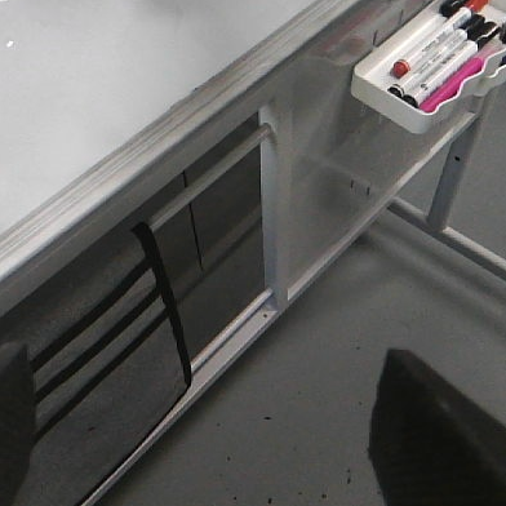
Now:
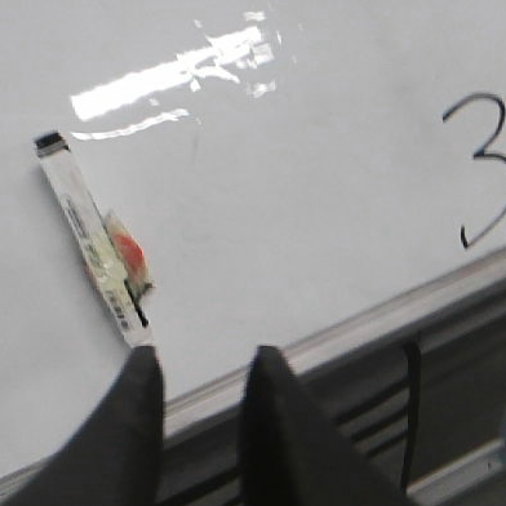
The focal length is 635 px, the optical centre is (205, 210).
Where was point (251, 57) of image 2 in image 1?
out of view
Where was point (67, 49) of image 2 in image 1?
out of view
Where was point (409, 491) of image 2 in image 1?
[194, 365]
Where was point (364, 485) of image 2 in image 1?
on the gripper
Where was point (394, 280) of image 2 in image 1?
[76, 159]
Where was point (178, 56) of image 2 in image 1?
out of view
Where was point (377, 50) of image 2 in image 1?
out of view
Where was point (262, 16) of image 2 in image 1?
out of view
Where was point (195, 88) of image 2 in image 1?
out of view
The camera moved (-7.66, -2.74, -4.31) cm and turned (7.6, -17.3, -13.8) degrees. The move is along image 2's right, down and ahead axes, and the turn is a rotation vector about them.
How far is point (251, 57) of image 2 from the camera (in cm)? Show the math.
In image 1: out of view, so can't triangulate
Estimated depth ≈ 34.2 cm
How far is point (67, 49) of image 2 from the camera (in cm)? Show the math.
In image 1: out of view, so can't triangulate
Estimated depth ≈ 32.0 cm
